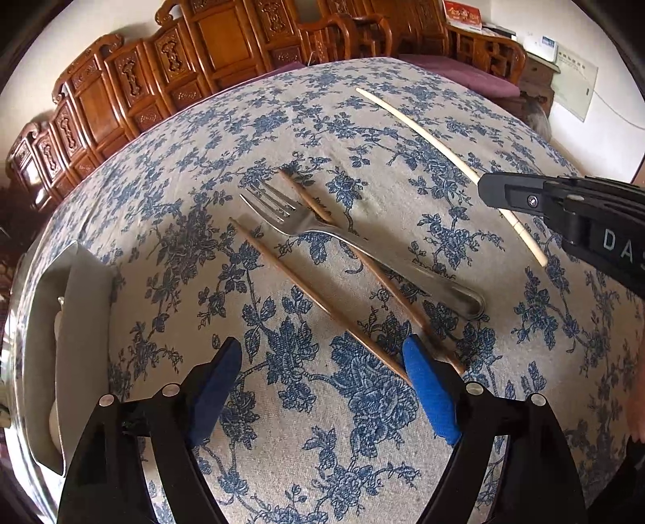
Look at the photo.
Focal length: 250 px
What is the distance between the surface at (346, 309) and the blue floral tablecloth near (282, 464), measured point to point (inches)? Number only.
4
Give the depth of the blue floral tablecloth near (282, 464) relative to the camera. In inches, please. Number only.
4
the camera and the surface at (519, 290) less than 2 inches apart?
no
between the surface at (155, 132) and the surface at (346, 309) which is further from camera
surface at (155, 132)
